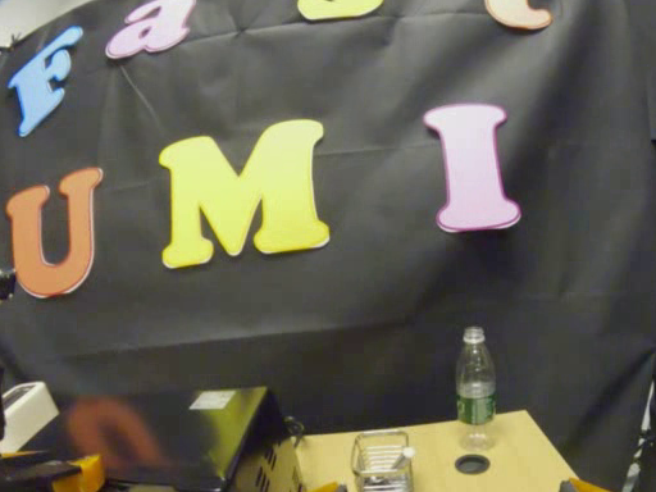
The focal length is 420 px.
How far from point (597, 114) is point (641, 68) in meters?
0.240

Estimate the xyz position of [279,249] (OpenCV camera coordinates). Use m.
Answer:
(-0.097, 0.004, 0.828)

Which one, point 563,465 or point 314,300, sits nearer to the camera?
point 563,465

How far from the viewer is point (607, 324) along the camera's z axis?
0.738 metres

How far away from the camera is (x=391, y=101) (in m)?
0.823

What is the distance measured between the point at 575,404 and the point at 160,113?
122.5 cm

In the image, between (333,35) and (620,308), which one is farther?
(333,35)

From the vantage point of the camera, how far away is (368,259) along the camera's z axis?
795mm

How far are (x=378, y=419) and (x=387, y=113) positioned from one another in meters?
0.725

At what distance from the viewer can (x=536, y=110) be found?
2.521 ft

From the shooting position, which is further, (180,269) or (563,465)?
(180,269)

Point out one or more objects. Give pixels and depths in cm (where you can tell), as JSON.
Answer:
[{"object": "plastic bottle", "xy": [474, 381], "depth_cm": 55.0}, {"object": "oven", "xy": [196, 445], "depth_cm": 36.9}, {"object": "wire basket", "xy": [382, 474]}]

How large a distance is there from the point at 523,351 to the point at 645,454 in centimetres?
56.0

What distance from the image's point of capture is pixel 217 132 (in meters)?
0.853

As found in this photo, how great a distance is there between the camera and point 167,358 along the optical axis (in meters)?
0.817

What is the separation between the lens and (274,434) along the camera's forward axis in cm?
46.4

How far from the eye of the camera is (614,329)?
73.8 cm

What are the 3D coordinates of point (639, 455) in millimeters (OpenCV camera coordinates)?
(823, 623, 728)
